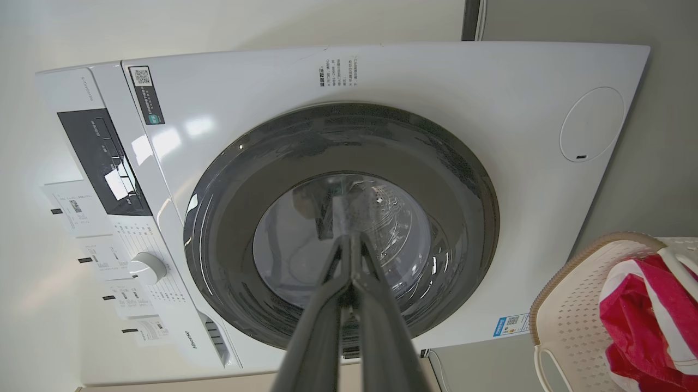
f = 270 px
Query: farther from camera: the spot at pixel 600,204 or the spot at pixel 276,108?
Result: spot at pixel 600,204
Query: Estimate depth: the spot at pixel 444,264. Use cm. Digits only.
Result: 45.3
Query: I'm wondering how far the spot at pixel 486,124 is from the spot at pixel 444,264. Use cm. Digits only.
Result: 23.4
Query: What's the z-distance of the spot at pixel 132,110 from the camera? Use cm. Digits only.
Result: 32.2
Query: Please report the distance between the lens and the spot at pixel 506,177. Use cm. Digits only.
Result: 40.6
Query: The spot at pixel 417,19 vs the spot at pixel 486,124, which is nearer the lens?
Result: spot at pixel 486,124
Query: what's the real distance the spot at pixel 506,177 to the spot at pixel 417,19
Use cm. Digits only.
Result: 42.8
